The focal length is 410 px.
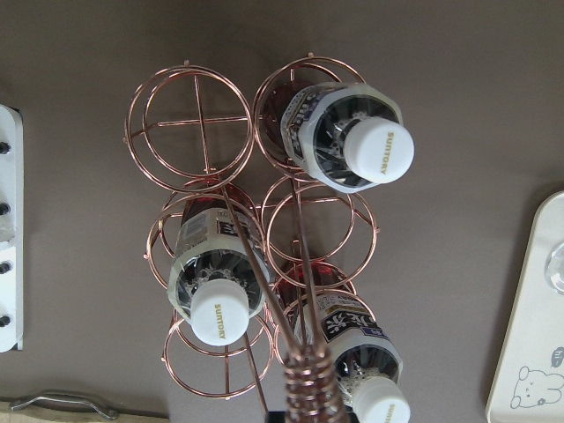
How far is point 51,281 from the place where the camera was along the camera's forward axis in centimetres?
43.0

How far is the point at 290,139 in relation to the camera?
29.2 centimetres

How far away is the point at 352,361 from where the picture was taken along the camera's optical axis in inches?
10.83

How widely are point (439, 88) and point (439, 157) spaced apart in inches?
2.67

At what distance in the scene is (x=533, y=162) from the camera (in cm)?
42.8

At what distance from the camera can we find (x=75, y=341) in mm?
449

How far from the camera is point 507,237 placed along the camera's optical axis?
0.448 metres

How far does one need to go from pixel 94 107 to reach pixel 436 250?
37.9 cm

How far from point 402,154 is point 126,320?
36.1 cm

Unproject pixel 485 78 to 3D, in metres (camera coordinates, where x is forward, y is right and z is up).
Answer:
(0.404, 0.200, 0.133)

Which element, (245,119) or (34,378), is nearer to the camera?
(245,119)

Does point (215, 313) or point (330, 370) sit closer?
point (330, 370)

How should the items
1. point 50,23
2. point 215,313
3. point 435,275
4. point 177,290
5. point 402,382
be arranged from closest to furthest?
point 215,313 < point 177,290 < point 50,23 < point 435,275 < point 402,382

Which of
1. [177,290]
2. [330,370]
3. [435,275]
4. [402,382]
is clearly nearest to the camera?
[330,370]

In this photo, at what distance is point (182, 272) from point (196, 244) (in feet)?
0.075

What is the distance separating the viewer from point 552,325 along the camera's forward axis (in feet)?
1.570

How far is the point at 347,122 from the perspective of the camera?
23.3 centimetres

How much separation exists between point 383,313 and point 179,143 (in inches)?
11.34

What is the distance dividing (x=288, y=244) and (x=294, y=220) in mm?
27

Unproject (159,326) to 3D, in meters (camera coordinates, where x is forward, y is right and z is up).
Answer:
(0.450, -0.134, -0.124)

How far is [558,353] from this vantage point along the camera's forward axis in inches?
19.24

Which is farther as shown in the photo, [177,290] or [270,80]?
[270,80]

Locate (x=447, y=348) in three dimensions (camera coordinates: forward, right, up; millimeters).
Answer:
(479, 192, -157)
